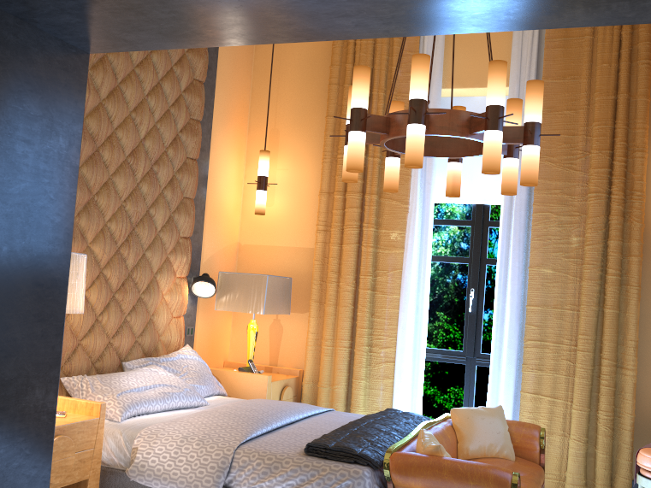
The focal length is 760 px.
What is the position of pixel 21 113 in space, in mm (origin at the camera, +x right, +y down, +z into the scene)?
(-960, -414, 2388)

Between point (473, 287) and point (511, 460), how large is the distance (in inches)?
67.5

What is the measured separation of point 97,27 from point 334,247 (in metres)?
3.73

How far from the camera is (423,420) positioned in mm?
4741

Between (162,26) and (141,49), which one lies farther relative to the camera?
(141,49)

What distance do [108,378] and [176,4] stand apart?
2877 mm

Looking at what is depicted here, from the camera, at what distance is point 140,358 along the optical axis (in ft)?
16.5

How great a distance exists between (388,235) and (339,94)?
1230 mm

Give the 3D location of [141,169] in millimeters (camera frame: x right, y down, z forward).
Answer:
(-1209, -489, 4973)

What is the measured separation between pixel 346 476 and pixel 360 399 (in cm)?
231

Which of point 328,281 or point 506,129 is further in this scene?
point 328,281

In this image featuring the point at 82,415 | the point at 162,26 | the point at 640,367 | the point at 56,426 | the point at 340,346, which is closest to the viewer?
the point at 162,26

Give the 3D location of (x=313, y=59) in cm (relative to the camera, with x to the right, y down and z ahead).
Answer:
(-10, -156, 642)

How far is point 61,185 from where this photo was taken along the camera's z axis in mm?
2574

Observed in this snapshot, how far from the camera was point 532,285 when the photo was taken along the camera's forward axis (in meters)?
5.50

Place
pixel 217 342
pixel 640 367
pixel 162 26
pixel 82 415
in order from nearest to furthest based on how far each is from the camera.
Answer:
1. pixel 162 26
2. pixel 82 415
3. pixel 640 367
4. pixel 217 342

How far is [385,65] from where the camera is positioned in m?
6.00

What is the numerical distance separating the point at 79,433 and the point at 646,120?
4.18 meters

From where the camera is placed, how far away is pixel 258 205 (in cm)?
621

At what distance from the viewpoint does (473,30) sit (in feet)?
7.15

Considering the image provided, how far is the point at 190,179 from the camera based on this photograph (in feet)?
18.1

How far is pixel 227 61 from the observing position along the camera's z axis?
20.3 feet

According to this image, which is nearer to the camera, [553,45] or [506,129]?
[506,129]
